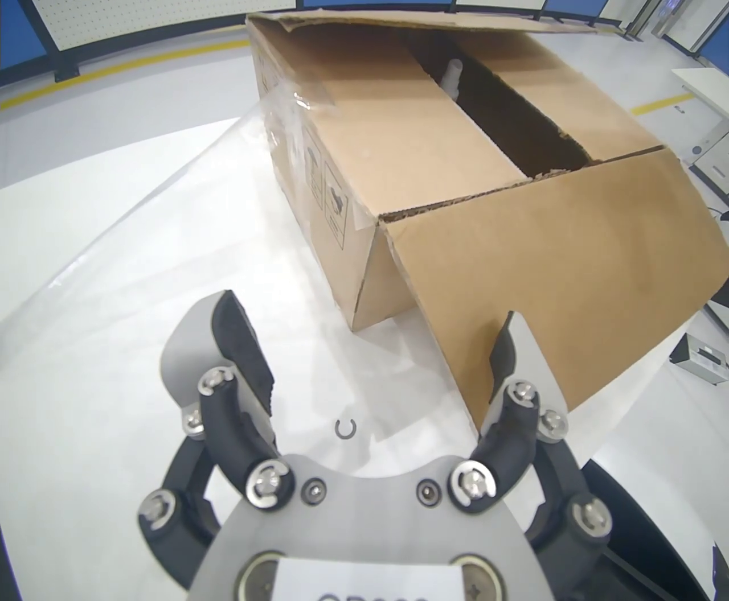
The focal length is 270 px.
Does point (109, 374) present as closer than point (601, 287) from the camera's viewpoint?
No

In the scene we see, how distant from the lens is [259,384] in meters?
0.103

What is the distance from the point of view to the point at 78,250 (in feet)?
0.878

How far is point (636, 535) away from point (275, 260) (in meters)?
0.699

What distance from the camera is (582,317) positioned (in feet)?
0.465

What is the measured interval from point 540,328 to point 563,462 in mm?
73

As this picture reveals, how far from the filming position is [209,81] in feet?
4.657

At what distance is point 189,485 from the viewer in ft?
0.230

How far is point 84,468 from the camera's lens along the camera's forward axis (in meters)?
0.195

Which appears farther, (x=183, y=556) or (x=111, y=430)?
(x=111, y=430)

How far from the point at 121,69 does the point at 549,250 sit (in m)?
2.332

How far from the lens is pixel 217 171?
1.106 ft

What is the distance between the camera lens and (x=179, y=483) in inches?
2.73

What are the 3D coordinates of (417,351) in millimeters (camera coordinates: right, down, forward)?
(47, 51, 276)

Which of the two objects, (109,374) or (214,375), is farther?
(109,374)

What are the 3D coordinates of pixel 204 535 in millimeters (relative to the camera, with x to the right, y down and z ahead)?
(-42, 59, 63)

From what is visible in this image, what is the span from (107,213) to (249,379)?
347mm
